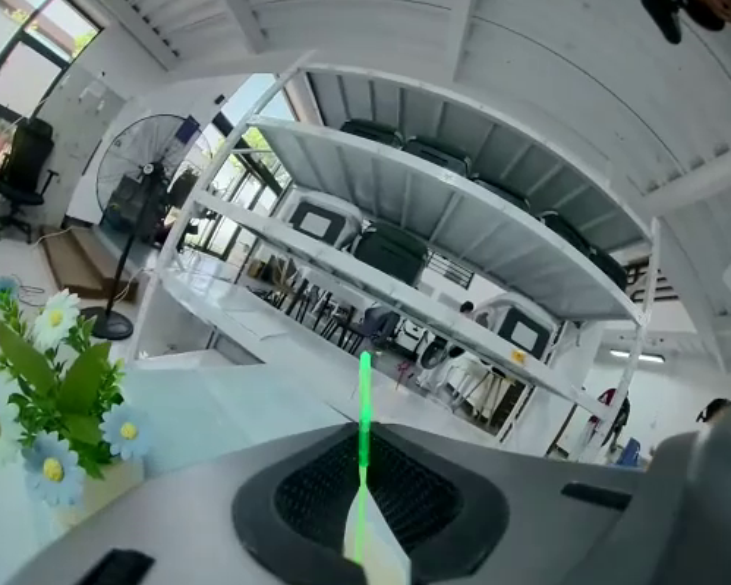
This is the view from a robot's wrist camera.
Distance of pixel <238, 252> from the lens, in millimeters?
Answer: Around 5296 mm.
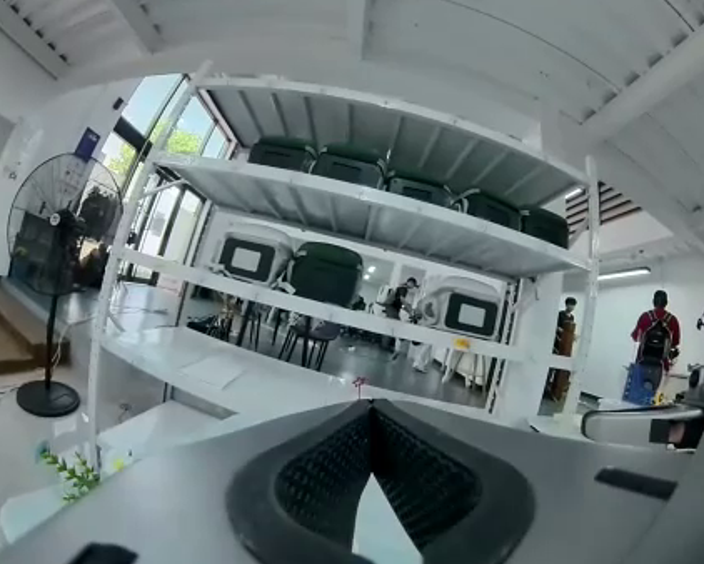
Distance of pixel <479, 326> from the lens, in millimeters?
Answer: Around 985 mm.
